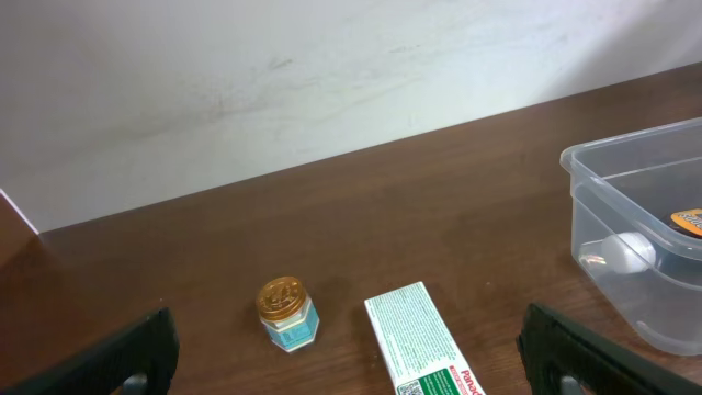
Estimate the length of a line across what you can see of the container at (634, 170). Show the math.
Actual size ≈ 14.0 cm
Edges: (631, 134), (631, 325)
Apparent size = 325 − 134 = 191 px
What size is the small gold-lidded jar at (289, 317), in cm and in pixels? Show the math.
Actual size ≈ 5.9 cm
Edges: (271, 281), (303, 345)
Apparent size = √((303 − 271)² + (345 − 281)²) = 72 px
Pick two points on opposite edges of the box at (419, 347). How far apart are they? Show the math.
Actual size ≈ 4.6 cm
Edges: (385, 360), (451, 337)
Apparent size = √((451 − 385)² + (360 − 337)²) = 70 px
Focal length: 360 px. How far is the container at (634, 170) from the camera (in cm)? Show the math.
Depth = focal length × actual size ÷ apparent size = 360 × 14.0 ÷ 191 = 26.4 cm
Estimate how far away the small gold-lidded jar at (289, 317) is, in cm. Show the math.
Depth = focal length × actual size ÷ apparent size = 360 × 5.9 ÷ 72 = 29.5 cm
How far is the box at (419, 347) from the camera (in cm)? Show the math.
Depth = focal length × actual size ÷ apparent size = 360 × 4.6 ÷ 70 = 23.7 cm
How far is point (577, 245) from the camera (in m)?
0.299
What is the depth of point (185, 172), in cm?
61.4
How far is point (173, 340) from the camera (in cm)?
9.4
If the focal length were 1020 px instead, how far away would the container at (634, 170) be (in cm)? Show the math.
Depth = focal length × actual size ÷ apparent size = 1020 × 14.0 ÷ 191 = 74.8 cm
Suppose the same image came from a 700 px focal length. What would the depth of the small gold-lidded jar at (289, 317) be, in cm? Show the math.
Depth = focal length × actual size ÷ apparent size = 700 × 5.9 ÷ 72 = 57.4 cm
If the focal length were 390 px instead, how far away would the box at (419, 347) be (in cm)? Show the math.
Depth = focal length × actual size ÷ apparent size = 390 × 4.6 ÷ 70 = 25.6 cm
